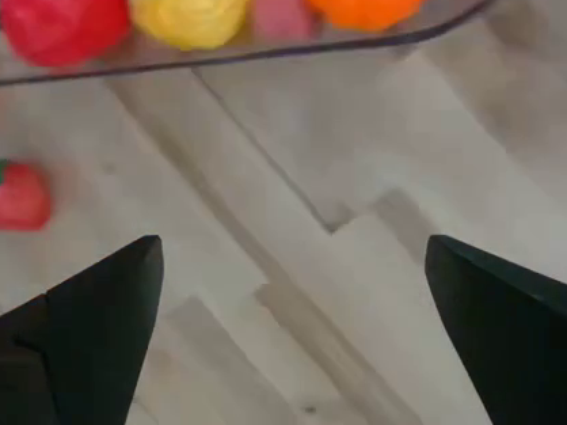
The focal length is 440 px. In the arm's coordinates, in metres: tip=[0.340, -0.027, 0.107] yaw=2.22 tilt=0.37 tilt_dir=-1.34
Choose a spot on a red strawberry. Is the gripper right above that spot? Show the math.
Red strawberry: pixel (3, 194)
Where the gripper would land: (367, 170)
Offset right in the picture ≈ -0.188 m
Offset up in the picture ≈ -0.017 m
Picture right, in the arm's axes = (cos(yaw), sin(yaw)) = (cos(2.22), sin(2.22)) = (-0.605, 0.797)
Picture up, in the arm's axes = (-sin(yaw), cos(yaw)) = (-0.797, -0.605)
Move = offset right · picture right + offset up · picture up = -0.188 · (-0.605, 0.797) + (-0.017) · (-0.797, -0.605) = (0.127, -0.140) m
New position = tip + move = (0.340, -0.027) + (0.127, -0.140) = (0.467, -0.167) m
Distance to move = √(0.127² + (-0.140)²) = 0.189 m
Lined up (within 0.02 m)? 0.189 ≥ 0.02, so no
